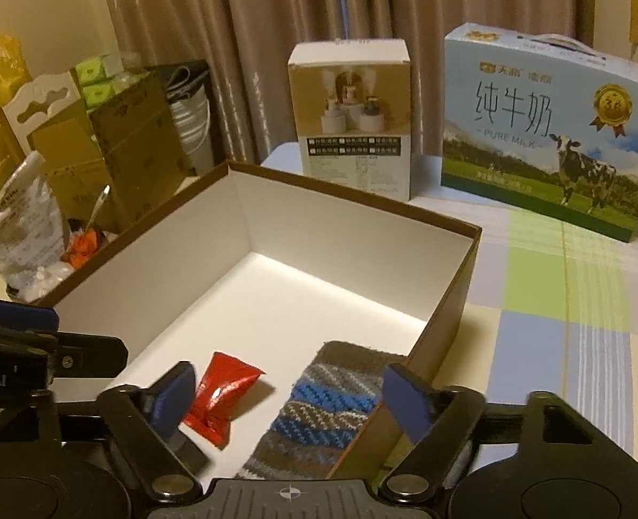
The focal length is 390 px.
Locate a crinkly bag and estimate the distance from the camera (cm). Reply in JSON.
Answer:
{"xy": [18, 229], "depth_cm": 80.9}

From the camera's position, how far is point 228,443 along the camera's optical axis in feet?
0.912

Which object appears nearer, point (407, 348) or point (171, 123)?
point (407, 348)

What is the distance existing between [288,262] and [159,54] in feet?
5.053

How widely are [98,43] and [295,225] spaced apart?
173.6 centimetres

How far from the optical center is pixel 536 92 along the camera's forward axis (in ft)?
1.202

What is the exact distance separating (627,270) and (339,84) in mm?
391

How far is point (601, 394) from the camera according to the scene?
0.877ft

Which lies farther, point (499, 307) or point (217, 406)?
point (499, 307)

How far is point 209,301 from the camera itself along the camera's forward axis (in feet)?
1.297

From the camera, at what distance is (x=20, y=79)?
3.105 feet

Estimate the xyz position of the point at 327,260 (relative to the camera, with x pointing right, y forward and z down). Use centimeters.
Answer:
(0.8, 37.8, 0.1)

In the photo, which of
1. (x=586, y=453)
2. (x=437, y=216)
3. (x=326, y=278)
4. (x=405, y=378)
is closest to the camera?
(x=586, y=453)

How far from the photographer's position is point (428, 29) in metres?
1.104

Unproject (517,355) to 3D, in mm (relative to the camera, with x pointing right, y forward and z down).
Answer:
(175, 312, 82)

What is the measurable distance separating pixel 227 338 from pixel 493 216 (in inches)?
13.38

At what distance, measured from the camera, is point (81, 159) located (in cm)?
89.3

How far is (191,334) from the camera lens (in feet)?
1.196
